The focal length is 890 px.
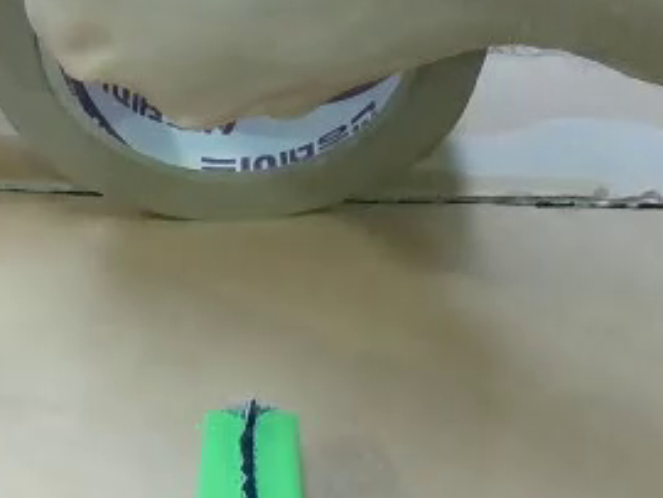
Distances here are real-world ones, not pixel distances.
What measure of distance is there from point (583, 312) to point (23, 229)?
13.0cm

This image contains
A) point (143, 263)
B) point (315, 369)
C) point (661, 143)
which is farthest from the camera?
point (661, 143)

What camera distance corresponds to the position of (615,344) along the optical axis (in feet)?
0.597

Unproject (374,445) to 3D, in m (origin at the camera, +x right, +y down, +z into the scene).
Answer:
(0.008, 0.036, 0.163)

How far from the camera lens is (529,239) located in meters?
0.204

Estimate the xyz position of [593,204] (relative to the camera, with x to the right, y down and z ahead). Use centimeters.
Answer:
(6.6, -1.1, 21.8)

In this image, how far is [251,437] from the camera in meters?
0.131

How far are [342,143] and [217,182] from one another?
3.2cm

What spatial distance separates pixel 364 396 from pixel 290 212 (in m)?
0.064

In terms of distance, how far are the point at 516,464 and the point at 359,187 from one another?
8.5 cm

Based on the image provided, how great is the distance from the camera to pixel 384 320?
185 mm

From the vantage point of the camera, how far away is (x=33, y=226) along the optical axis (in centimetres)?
20.4

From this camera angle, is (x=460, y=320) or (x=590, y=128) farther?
(x=590, y=128)

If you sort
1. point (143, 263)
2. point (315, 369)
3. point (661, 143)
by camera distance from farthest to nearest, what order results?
point (661, 143)
point (143, 263)
point (315, 369)

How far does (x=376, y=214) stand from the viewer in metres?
0.217

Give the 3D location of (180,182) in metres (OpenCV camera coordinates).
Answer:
(-0.036, -0.016, 0.212)

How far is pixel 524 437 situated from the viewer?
16.5cm

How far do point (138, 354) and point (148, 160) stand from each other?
0.056 metres

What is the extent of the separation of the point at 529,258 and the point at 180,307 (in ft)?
0.259

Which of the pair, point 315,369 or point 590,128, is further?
point 590,128

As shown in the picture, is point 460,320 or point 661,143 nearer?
point 460,320

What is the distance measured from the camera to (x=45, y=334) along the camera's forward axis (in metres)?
0.177

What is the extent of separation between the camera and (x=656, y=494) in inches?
6.16
